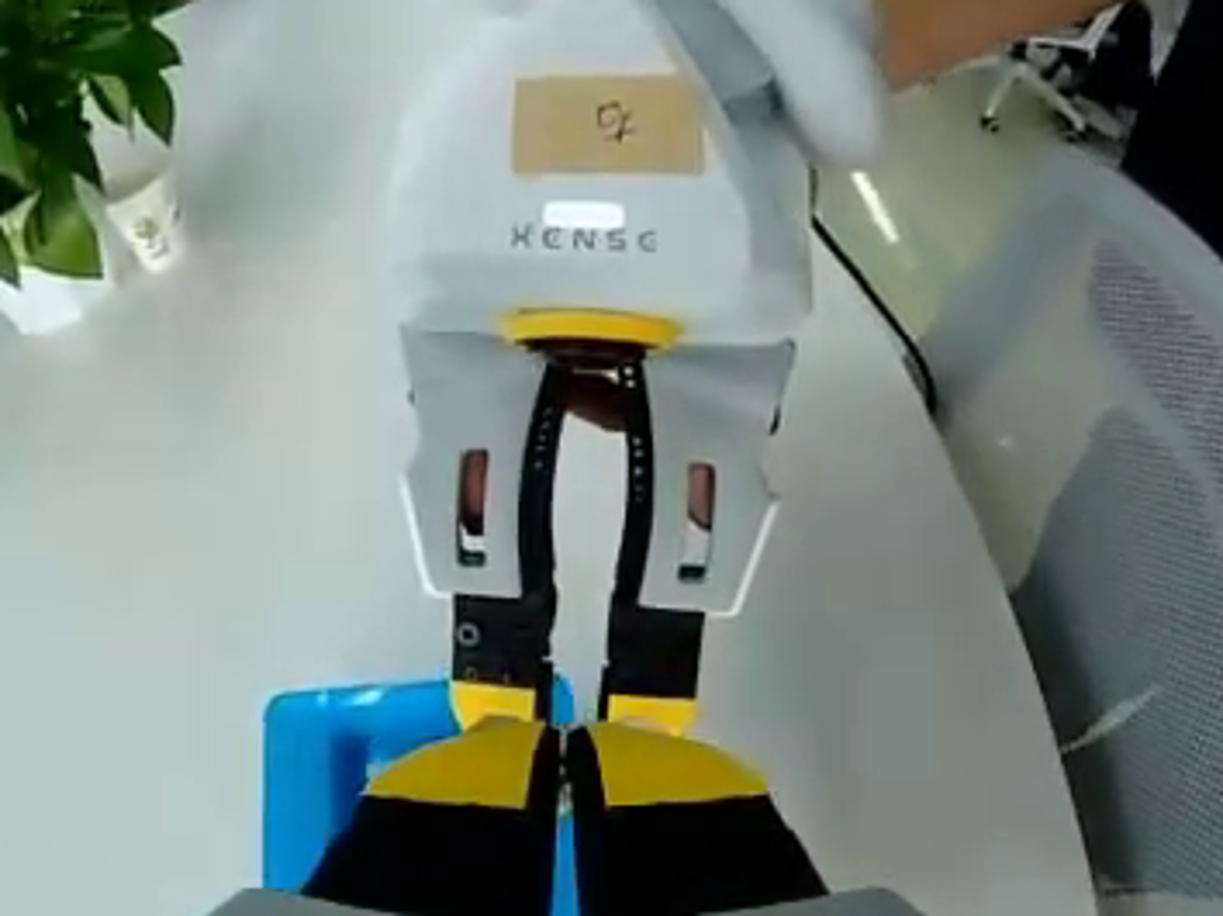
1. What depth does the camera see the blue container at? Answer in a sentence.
Judging by eye, the blue container is 10.9 in from the camera.
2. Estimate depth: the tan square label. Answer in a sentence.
In camera coordinates, the tan square label has a depth of 3.7 in.
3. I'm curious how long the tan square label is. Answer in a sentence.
The estimate for the length of the tan square label is 1.0 in.
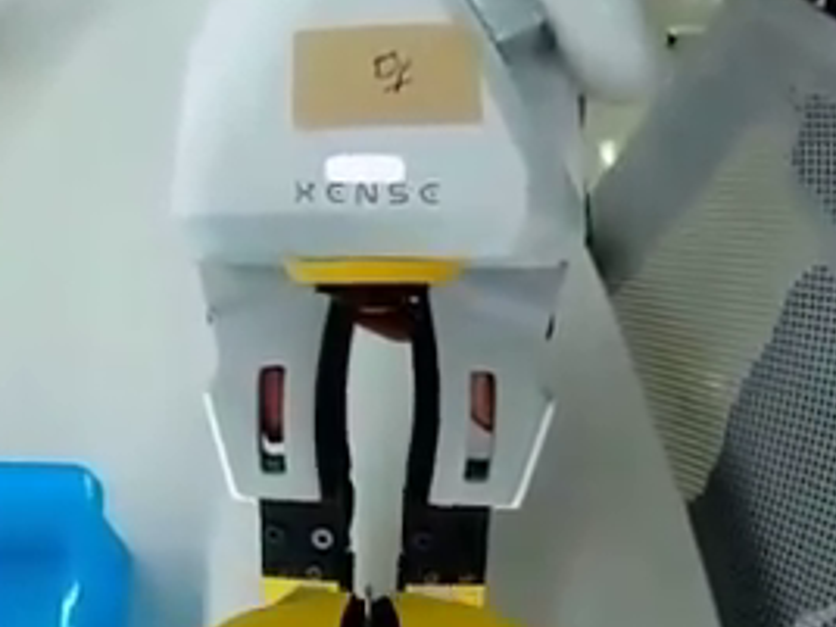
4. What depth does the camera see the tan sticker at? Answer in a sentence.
Judging by eye, the tan sticker is 3.4 in from the camera.
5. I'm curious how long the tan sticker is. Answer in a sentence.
The estimate for the length of the tan sticker is 1.0 in.
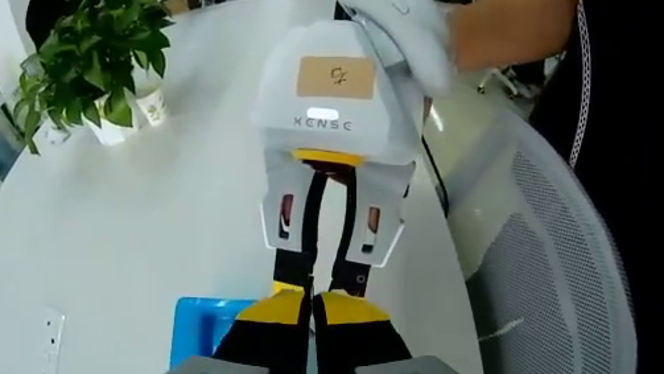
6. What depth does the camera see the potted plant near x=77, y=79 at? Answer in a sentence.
Judging by eye, the potted plant near x=77, y=79 is 14.0 in from the camera.
